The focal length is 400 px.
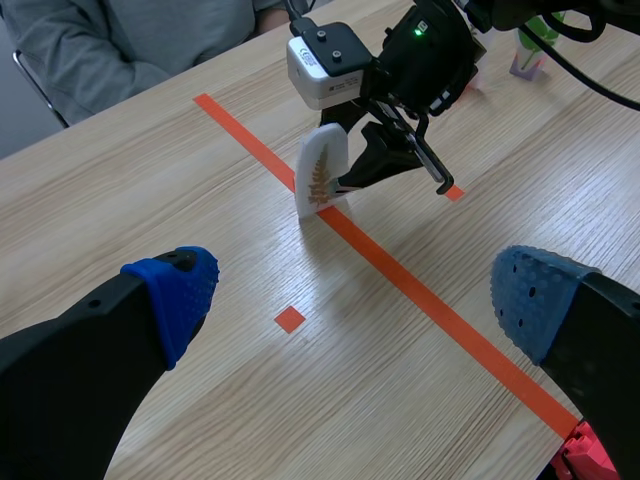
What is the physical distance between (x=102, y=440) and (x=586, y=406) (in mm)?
101

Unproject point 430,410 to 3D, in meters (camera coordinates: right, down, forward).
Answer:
(0.083, 0.127, 0.304)

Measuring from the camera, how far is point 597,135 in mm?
440

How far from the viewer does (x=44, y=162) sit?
47.0cm

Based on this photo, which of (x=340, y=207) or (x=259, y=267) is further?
(x=340, y=207)

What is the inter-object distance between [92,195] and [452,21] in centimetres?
40.0

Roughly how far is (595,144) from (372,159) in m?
0.296

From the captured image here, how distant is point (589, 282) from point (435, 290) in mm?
282

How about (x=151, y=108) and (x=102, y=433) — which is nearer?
(x=102, y=433)

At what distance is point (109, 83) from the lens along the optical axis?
650 mm

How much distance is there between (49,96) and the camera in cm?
71.9

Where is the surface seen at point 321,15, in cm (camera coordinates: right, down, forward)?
(-0.3, -36.0, 60.4)

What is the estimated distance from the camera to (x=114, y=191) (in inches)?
17.30

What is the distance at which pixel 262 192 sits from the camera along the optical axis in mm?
427

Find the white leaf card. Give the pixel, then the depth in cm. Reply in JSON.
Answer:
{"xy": [320, 174], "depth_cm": 34.9}

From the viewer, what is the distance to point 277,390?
0.319 metres

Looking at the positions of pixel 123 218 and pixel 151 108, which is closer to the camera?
pixel 123 218

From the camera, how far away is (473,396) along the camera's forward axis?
307mm
